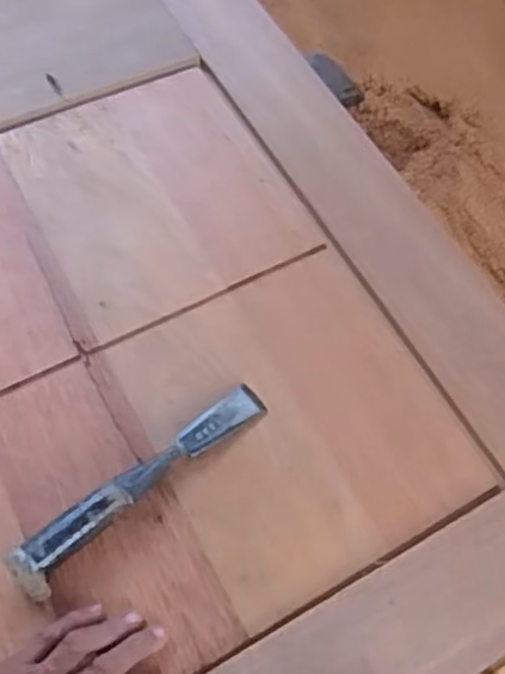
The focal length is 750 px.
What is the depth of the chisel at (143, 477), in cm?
61.9
